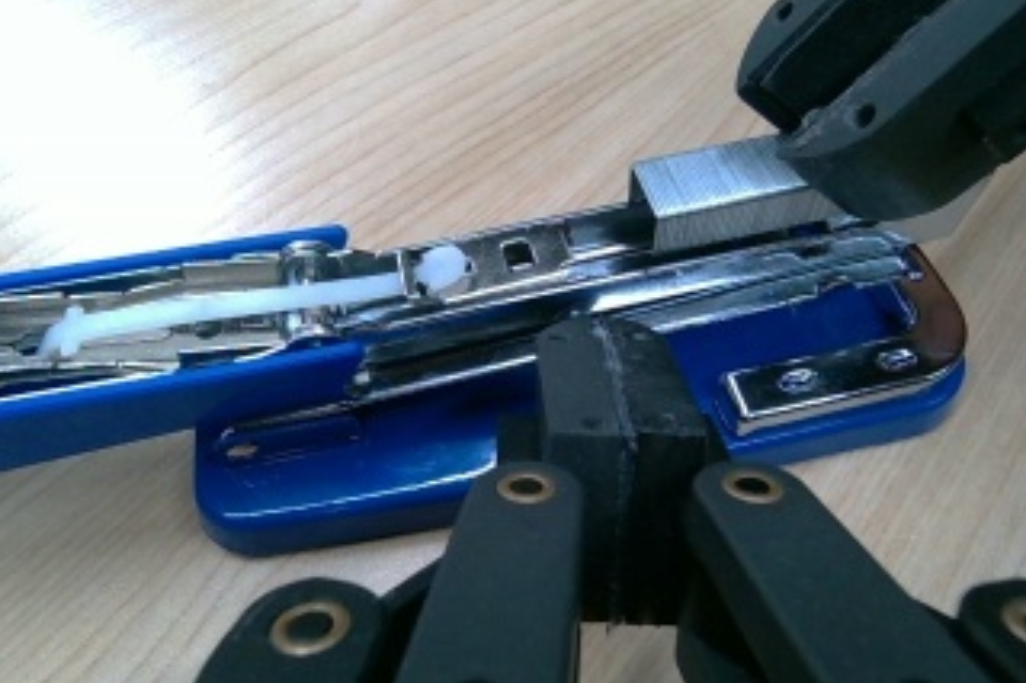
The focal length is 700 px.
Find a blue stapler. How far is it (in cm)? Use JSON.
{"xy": [338, 360], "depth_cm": 9.4}
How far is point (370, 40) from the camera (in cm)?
19.4
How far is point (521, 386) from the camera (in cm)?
11.2
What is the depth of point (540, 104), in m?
0.177
